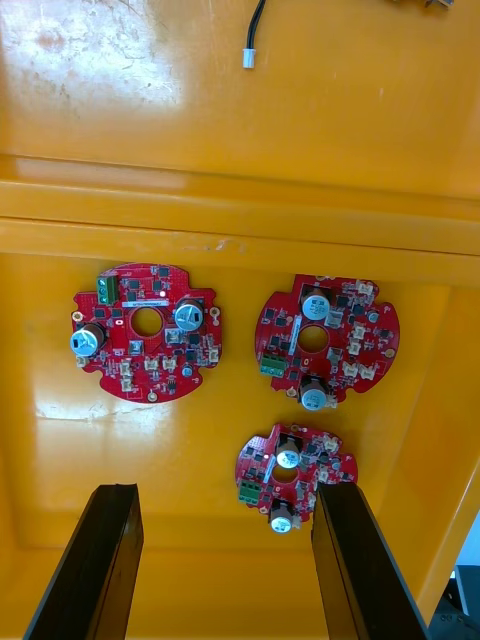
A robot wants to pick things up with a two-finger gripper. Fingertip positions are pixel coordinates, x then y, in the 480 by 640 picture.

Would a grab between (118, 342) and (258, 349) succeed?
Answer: No

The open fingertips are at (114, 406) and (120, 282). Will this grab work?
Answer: No

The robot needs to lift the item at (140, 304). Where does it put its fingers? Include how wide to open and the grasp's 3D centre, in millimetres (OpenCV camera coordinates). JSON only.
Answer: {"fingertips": [[178, 403], [200, 280]], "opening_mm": 90, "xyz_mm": [-27, 23, 254]}

